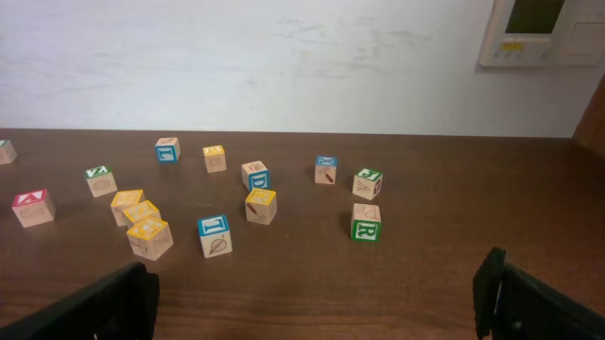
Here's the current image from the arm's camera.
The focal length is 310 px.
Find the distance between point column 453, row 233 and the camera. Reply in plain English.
From where the picture was taken, point column 453, row 233 is about 36.9 centimeters away.

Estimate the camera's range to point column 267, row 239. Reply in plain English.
The scene depth at point column 267, row 239 is 35.4 centimeters.

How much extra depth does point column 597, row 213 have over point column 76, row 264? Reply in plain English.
Point column 597, row 213 is more remote from the camera than point column 76, row 264 by 9.3 centimeters.

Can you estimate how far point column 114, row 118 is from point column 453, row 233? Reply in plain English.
As the crow flies, point column 453, row 233 to point column 114, row 118 is 63.7 centimeters.

